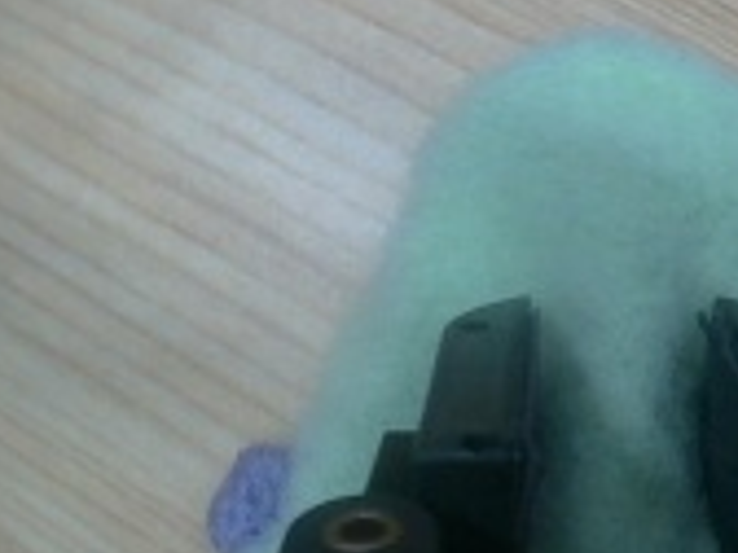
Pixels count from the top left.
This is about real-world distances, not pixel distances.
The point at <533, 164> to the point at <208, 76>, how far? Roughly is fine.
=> Close to 6 centimetres.
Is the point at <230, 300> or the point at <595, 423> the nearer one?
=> The point at <595, 423> is in front.
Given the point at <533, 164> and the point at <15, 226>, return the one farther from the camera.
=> The point at <15, 226> is deeper.
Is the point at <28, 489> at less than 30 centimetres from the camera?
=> yes
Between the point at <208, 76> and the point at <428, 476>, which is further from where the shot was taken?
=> Probably the point at <208, 76>.
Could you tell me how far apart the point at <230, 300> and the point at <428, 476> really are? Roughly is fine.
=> It comes to 7 centimetres.
